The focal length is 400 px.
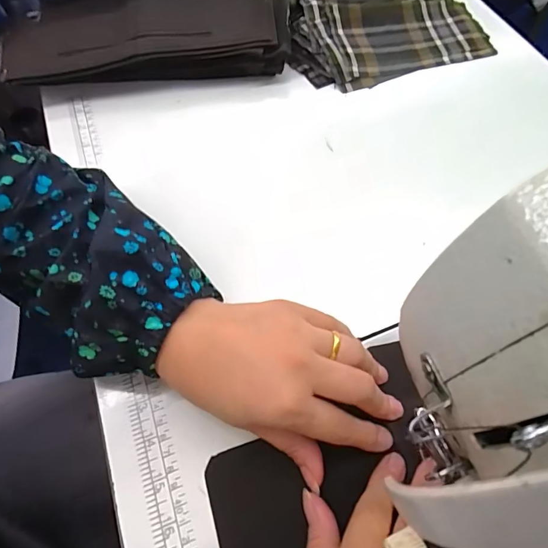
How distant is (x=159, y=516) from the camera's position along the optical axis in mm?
252

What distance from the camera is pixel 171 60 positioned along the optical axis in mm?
398

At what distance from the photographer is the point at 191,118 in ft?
1.361

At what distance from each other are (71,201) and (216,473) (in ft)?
0.679

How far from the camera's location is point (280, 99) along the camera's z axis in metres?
0.415

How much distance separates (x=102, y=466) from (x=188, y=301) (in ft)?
0.626

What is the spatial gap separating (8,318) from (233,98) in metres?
0.561

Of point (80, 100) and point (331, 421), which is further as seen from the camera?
point (80, 100)

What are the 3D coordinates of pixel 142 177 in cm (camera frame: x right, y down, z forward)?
(-15.0, -11.0, 45.4)

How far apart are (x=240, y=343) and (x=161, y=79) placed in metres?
0.324

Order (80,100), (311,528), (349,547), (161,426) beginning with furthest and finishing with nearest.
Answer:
(80,100)
(161,426)
(311,528)
(349,547)

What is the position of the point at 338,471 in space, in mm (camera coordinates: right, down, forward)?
(43, 129, 264)

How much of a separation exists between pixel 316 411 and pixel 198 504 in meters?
0.100

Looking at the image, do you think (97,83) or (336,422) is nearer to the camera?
(336,422)

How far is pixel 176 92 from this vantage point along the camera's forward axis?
0.420 metres

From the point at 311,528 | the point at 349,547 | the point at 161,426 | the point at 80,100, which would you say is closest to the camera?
the point at 349,547

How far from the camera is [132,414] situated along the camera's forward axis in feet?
0.914

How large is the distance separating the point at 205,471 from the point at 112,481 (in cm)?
5.8

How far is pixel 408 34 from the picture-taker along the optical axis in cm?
44.2

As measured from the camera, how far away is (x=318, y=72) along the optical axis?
0.425 meters

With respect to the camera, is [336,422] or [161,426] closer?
[336,422]

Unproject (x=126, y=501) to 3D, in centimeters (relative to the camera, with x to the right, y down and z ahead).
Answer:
(-9.1, 14.1, 25.6)

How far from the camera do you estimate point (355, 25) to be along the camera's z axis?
0.433m
